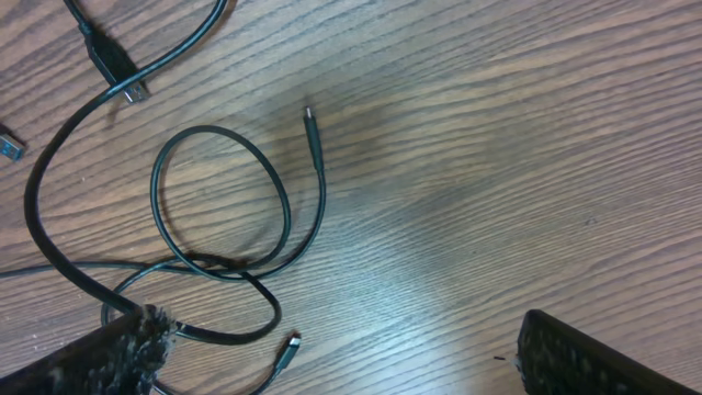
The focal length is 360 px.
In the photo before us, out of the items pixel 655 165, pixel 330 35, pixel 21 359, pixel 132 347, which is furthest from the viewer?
pixel 21 359

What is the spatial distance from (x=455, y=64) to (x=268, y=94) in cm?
11.8

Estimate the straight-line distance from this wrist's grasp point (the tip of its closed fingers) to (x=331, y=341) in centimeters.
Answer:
20.1

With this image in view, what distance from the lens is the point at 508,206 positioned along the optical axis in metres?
0.249

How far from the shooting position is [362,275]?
0.859 ft

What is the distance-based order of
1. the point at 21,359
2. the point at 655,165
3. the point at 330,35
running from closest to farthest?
1. the point at 330,35
2. the point at 655,165
3. the point at 21,359

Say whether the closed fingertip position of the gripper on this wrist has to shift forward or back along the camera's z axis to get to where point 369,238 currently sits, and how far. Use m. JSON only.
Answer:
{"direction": "forward", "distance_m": 0.158}

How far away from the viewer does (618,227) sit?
0.841 feet

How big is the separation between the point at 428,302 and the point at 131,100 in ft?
0.805

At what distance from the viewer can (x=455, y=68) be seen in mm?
220

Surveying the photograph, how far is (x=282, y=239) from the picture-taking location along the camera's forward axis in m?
0.223

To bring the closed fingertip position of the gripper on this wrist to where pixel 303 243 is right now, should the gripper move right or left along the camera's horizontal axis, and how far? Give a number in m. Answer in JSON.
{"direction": "left", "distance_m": 0.031}

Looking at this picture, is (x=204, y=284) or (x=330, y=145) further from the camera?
(x=204, y=284)

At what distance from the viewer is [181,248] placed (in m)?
0.251

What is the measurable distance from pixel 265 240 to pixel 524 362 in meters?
0.190

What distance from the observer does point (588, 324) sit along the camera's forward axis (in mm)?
281

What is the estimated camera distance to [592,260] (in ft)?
0.866

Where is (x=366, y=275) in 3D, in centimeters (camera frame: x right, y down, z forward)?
(1.4, 5.9, 26.2)

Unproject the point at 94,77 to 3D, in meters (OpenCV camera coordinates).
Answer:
(-0.155, -0.073, 0.216)

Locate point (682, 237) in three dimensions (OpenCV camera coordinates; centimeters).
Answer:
(24.7, 3.1, 26.0)

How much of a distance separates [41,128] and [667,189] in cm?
42.3

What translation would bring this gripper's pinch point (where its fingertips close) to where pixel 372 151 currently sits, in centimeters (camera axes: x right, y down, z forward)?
(1.6, -6.4, 13.9)

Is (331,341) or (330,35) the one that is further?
(331,341)

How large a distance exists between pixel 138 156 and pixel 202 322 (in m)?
0.131

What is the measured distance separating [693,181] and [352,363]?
28.2cm

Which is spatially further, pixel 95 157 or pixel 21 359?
pixel 21 359

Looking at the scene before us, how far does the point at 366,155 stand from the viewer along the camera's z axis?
0.235 m
